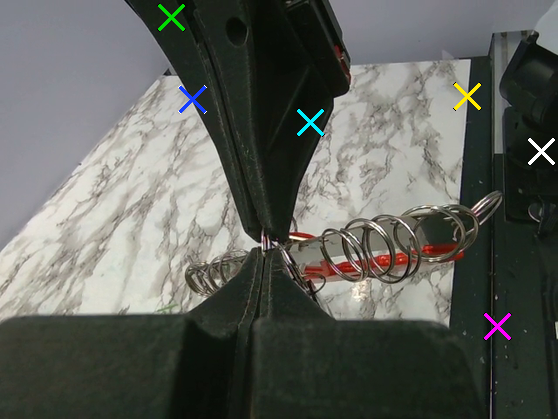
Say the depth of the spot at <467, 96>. 53.0 cm
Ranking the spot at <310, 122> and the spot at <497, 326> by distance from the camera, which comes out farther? the spot at <497, 326>
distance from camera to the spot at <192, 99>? 13.9 cm
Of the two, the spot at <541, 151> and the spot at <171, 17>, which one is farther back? the spot at <541, 151>
